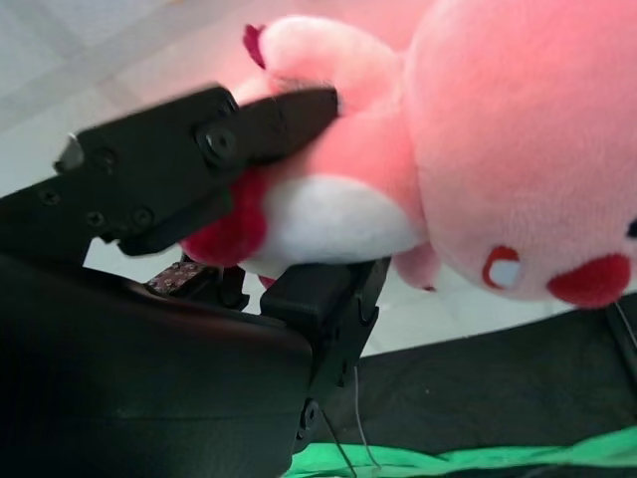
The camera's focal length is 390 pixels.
Operator: Which one is more distant from the lens: the spot at (68, 180) or the spot at (128, 53)?
A) the spot at (128, 53)
B) the spot at (68, 180)
Robot: A
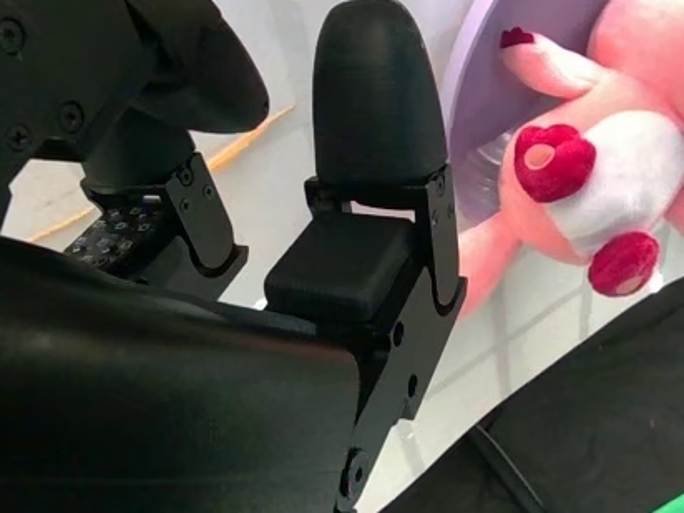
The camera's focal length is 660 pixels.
Operator: Which one is more distant from the lens: the spot at (50, 224) or the spot at (459, 168)?
A) the spot at (50, 224)
B) the spot at (459, 168)
Robot: B
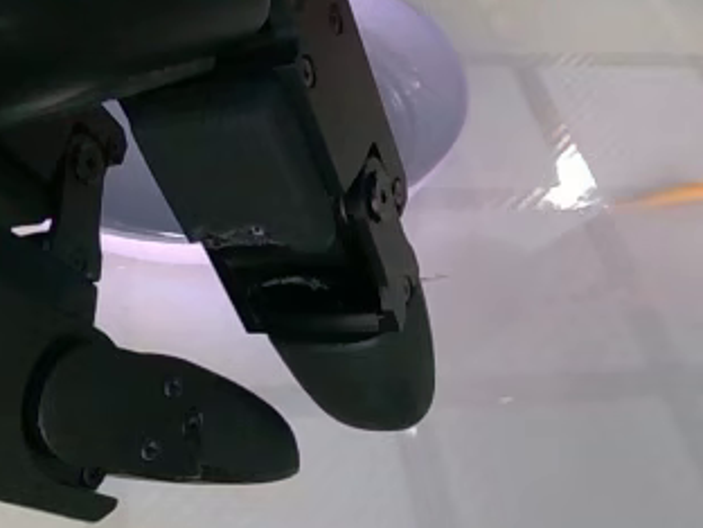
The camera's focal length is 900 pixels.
Operator: Which one is more distant from the lens: the spot at (463, 206) or the spot at (460, 481)?
A) the spot at (460, 481)
B) the spot at (463, 206)
Robot: B
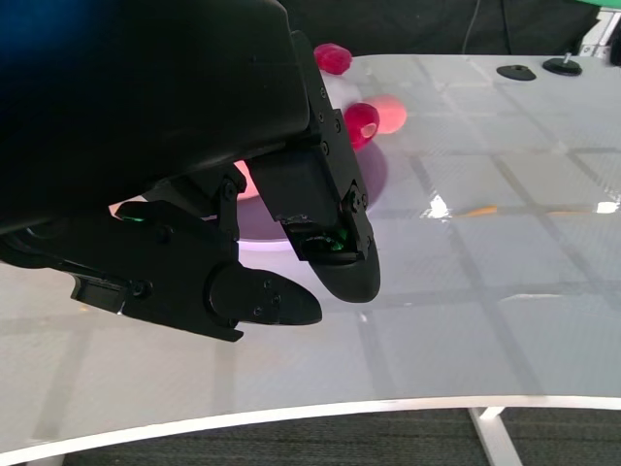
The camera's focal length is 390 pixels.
Operator: Which one is more distant from the lens: the spot at (266, 230) or the spot at (572, 361)?
A) the spot at (572, 361)
B) the spot at (266, 230)
Robot: B
